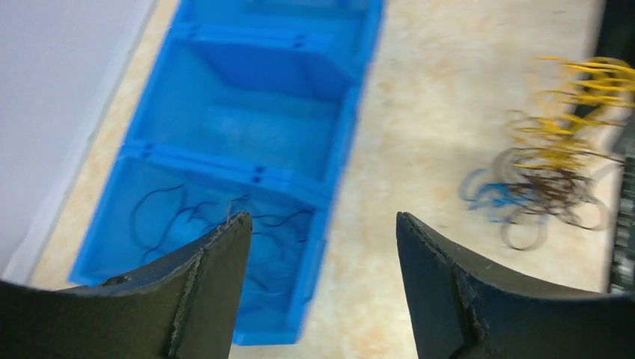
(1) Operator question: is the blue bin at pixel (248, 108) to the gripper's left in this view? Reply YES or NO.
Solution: YES
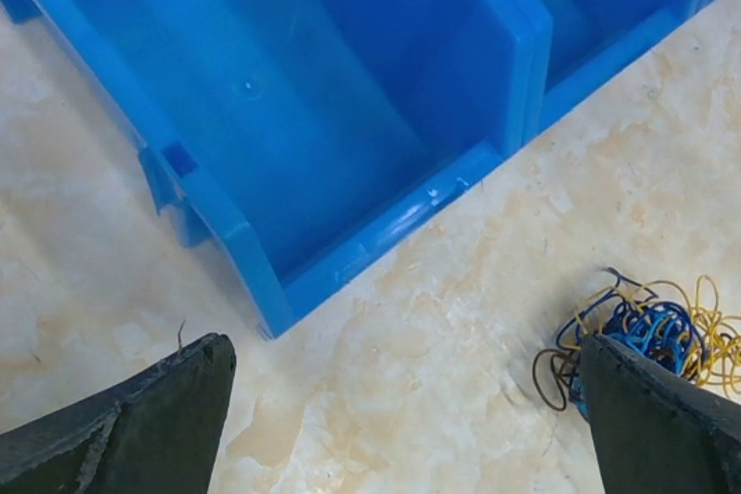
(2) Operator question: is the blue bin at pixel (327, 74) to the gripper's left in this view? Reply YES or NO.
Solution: YES
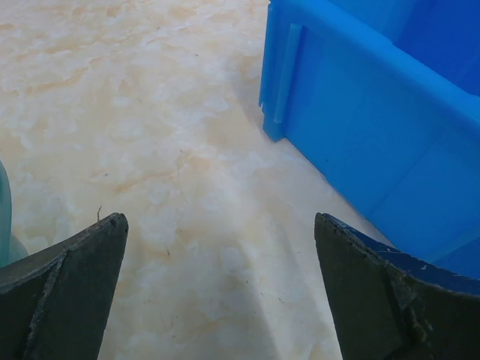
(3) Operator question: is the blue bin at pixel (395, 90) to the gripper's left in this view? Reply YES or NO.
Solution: NO
